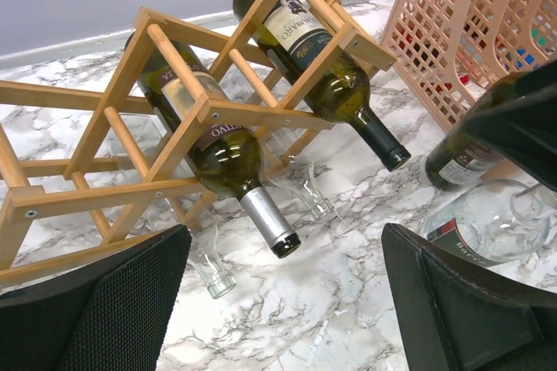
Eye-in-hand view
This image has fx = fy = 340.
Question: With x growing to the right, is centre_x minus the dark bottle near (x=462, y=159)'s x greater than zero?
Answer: No

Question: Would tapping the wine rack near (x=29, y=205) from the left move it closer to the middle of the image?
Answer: Yes

